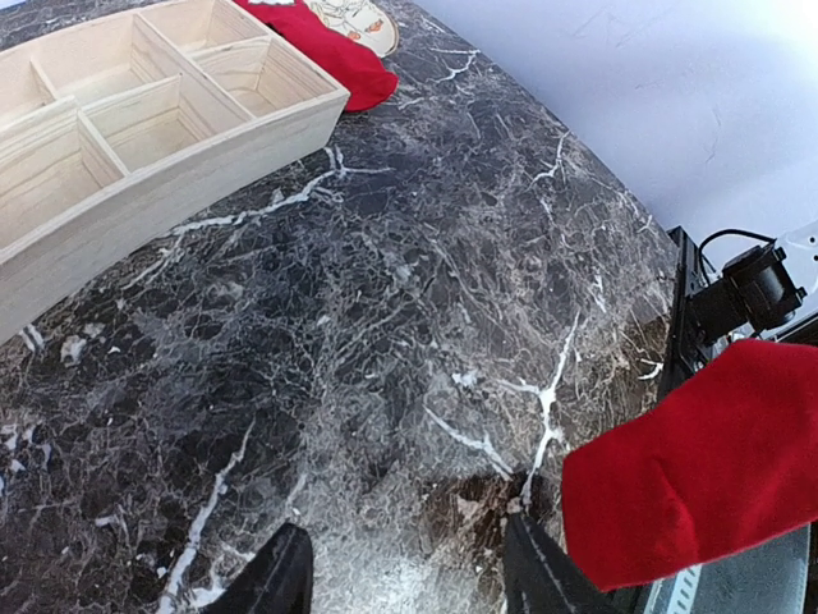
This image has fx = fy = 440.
Imagine arms parked at each side of the frame. Which arm, right or left, would need to stretch less to reach the red sock at x=708, y=476? -> Right
Which direction, left or right, would you tug the pale wooden compartment tray at x=143, y=114 to get it farther from the middle of the image? -> Left
